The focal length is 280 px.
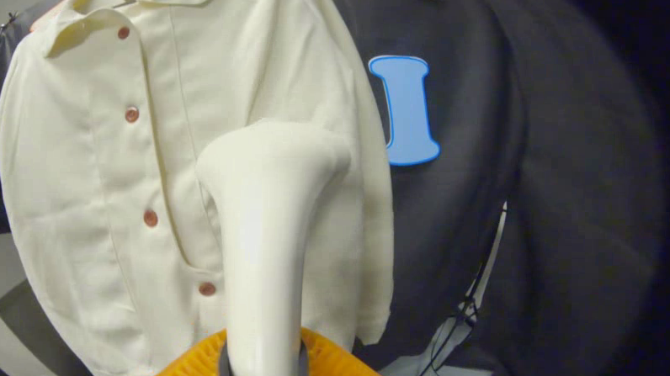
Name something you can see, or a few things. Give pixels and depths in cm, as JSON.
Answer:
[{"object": "cream garment steamer", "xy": [270, 238], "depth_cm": 11.2}, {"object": "cream button-up shirt", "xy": [118, 155], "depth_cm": 17.1}]

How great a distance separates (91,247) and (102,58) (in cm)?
20.6

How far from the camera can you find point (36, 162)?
146mm

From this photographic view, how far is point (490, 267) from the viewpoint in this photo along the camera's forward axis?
837mm

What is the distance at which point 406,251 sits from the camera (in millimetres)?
717

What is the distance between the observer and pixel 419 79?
614 millimetres

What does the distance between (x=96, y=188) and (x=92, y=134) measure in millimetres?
56

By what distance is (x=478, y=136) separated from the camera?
0.654 metres

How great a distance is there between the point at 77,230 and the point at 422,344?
1260 millimetres

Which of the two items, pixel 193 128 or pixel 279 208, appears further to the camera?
pixel 193 128

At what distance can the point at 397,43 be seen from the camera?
1.932 ft

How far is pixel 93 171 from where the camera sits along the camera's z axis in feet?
0.546

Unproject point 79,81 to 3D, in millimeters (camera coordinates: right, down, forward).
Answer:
(-220, -128, 152)

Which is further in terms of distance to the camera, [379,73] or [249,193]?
[379,73]

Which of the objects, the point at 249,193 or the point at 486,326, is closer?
the point at 249,193

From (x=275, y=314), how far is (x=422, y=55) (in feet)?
2.374

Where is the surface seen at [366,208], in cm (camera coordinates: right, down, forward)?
(3.1, 2.2, 26.6)

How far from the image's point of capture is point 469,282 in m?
0.864
